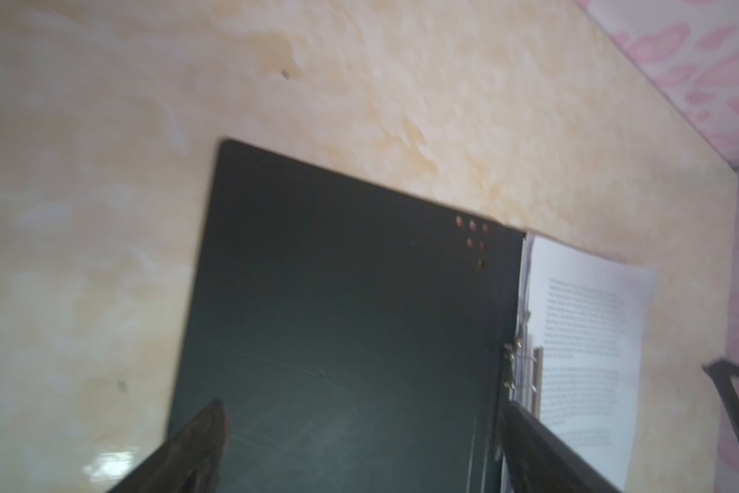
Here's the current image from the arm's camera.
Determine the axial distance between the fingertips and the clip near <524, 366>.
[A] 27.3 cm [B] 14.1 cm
[B] 14.1 cm
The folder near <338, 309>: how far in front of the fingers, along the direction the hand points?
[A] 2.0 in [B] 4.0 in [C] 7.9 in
[B] 4.0 in
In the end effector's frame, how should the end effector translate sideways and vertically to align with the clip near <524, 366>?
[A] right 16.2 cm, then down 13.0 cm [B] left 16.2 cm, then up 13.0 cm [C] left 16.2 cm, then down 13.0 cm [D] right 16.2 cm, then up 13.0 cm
[A] right 16.2 cm, then down 13.0 cm
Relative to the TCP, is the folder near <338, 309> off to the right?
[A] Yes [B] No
[B] No
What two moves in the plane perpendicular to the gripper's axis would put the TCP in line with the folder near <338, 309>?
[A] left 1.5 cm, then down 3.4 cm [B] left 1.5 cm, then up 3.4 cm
[A] left 1.5 cm, then down 3.4 cm
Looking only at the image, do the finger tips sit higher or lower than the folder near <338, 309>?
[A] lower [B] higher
[A] lower
